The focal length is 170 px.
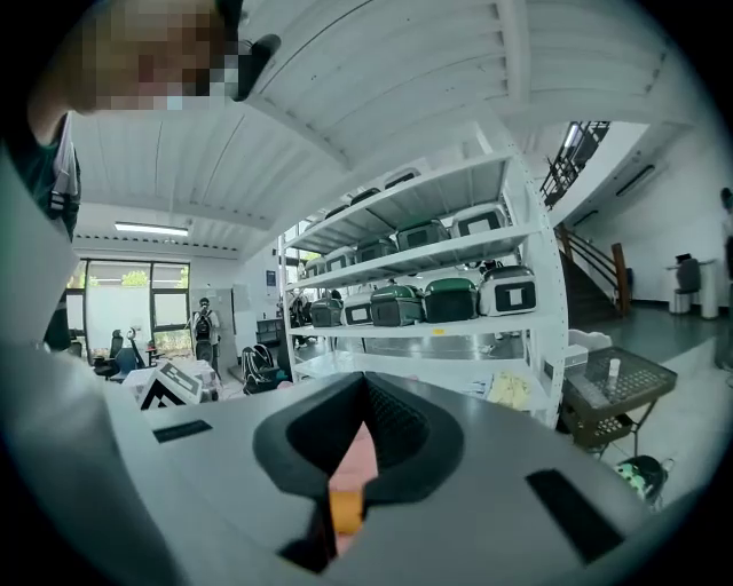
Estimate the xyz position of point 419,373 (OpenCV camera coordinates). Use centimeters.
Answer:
(37.9, 59.6, 115.7)

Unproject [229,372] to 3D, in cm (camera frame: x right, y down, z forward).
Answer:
(-290.8, 171.5, 289.1)

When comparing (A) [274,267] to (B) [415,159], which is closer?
(B) [415,159]

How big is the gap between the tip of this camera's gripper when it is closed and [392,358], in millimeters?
1578

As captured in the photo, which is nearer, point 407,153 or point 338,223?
point 338,223

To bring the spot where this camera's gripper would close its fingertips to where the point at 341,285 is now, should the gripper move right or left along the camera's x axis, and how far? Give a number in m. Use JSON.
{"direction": "left", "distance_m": 0.270}

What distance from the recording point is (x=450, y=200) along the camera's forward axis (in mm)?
1120

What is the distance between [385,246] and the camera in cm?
118.8

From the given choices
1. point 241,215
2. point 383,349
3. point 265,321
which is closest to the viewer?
point 241,215

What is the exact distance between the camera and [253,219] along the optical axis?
2.652 metres

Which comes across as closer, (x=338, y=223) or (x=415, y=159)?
(x=338, y=223)

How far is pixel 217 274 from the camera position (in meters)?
3.399

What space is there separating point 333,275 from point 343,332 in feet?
1.343

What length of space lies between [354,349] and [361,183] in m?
2.845

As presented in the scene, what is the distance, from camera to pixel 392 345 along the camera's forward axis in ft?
11.993

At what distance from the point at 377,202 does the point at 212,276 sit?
4381 mm

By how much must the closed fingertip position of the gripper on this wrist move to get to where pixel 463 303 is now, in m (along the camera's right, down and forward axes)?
(0.525, 0.014, 0.759)

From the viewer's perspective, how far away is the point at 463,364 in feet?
3.841

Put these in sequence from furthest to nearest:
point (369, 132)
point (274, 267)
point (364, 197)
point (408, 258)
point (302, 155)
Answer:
point (274, 267)
point (302, 155)
point (369, 132)
point (364, 197)
point (408, 258)

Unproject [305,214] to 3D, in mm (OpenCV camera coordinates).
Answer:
(-950, -1179, 2438)

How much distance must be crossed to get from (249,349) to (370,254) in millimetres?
1658

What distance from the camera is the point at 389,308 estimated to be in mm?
1051

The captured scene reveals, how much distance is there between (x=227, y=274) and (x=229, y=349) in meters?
1.831

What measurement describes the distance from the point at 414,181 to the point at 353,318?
1.019 meters

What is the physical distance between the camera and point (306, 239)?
4.995 feet

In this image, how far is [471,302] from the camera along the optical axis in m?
0.848

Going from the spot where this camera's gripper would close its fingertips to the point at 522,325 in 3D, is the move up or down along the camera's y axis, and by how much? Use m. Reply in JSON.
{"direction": "down", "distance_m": 0.097}
